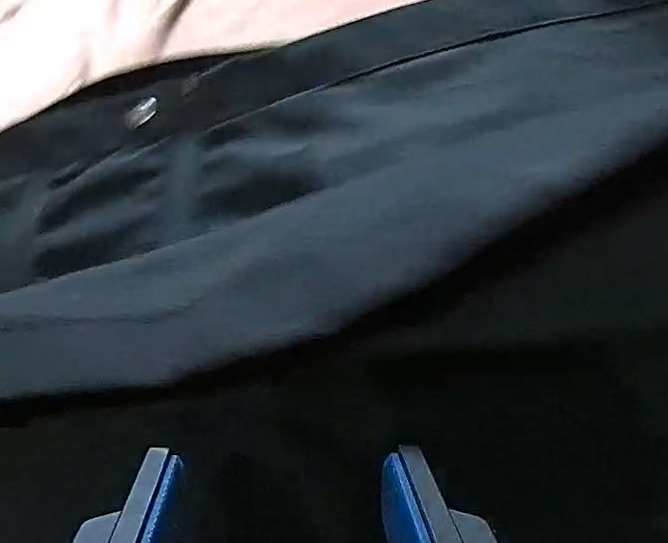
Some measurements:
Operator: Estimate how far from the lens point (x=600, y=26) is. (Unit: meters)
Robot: Roughly 0.181 m.
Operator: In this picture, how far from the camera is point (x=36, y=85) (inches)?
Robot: Somewhere near 13.7 in.
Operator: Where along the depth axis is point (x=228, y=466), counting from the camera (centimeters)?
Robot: The camera is 15.4 cm from point (x=228, y=466).
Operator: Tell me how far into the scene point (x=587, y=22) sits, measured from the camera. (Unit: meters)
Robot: Approximately 0.183 m.
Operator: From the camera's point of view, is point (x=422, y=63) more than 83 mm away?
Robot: yep
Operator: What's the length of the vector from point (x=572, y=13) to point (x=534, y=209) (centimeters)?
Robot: My estimate is 8.6 cm.
